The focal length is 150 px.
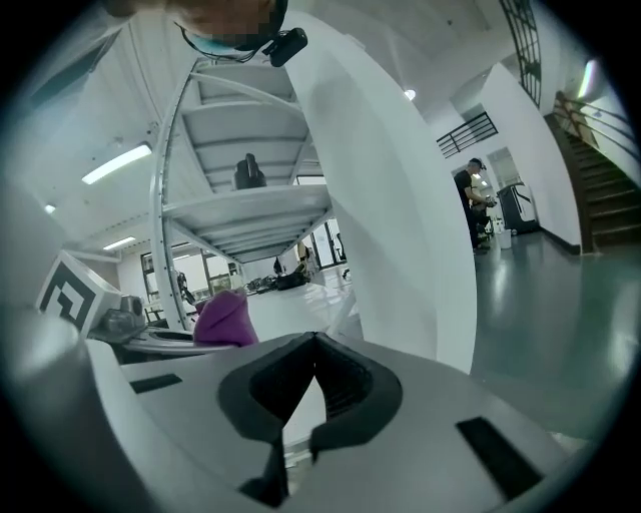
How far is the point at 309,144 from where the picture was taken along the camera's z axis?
0.685m

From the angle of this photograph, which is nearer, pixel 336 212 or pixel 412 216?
pixel 412 216

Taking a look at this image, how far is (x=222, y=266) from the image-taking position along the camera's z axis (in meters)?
4.645

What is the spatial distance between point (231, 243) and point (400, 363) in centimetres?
96.1

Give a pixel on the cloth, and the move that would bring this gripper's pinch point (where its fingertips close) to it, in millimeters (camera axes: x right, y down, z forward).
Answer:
(222, 322), offset (-81, 7, 15)

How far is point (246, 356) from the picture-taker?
0.224ft

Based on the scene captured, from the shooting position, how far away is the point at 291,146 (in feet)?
2.311

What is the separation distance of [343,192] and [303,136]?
0.597 m

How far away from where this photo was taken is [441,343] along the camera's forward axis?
18.2 centimetres

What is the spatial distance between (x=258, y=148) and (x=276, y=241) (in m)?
0.673

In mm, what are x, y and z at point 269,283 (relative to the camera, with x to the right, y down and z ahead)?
(-428, 227, 1326)

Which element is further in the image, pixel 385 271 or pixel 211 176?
pixel 211 176

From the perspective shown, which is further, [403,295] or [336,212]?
[336,212]

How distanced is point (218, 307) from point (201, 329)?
0.027 m

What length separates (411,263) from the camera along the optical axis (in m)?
0.215

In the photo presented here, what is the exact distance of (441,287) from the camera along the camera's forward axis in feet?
0.588

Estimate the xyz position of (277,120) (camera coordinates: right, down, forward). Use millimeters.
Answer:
(-171, -601, 513)

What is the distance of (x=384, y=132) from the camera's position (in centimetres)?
18.8
